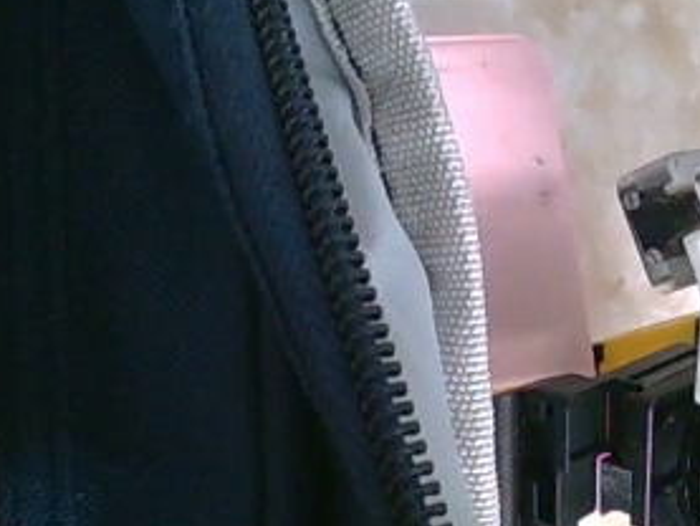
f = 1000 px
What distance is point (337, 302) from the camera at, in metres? Roughly 0.085m from the viewpoint.
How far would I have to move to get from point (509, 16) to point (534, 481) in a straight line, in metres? Looks like 0.216m.
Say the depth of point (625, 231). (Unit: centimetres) Maybe 45.8cm.
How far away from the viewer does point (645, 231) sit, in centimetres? 30.5cm, roughly.
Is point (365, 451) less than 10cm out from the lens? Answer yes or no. Yes.
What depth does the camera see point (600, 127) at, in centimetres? Around 45.3cm.
